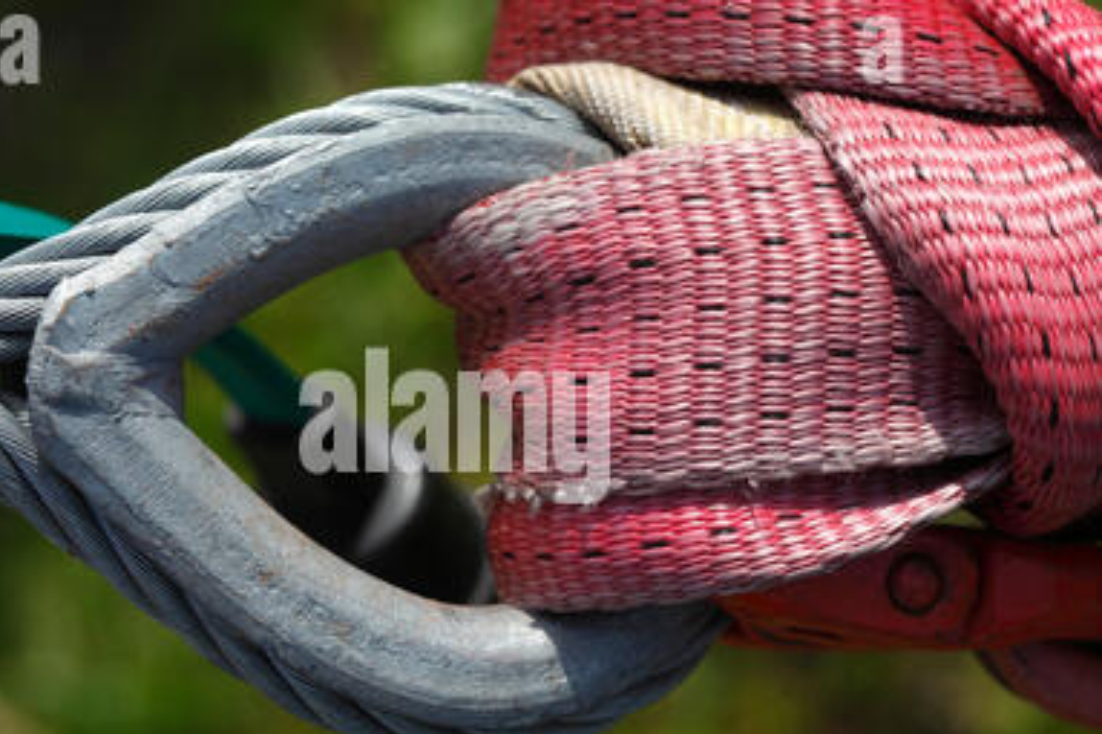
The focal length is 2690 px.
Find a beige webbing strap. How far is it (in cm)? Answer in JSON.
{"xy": [660, 107], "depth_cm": 34.0}
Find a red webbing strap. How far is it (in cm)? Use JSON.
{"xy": [715, 375], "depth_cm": 32.8}
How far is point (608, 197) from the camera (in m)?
0.332
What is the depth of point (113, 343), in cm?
33.1
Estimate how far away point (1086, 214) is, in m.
0.331
